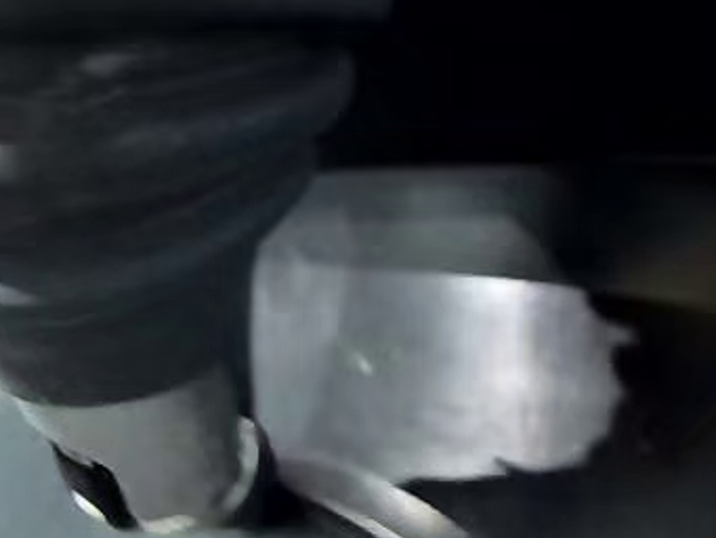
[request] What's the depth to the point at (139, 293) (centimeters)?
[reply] From the viewpoint of this photo, the point at (139, 293) is 7.2 cm away.
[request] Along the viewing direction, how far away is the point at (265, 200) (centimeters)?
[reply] The point at (265, 200) has a depth from the camera of 7.3 cm.
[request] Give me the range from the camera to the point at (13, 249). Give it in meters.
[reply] The z-distance from the camera to the point at (13, 249) is 0.066 m.
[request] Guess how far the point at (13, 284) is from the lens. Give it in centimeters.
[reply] In camera coordinates, the point at (13, 284) has a depth of 6.9 cm.
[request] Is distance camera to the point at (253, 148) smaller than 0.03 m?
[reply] no
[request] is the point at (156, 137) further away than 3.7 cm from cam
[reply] yes
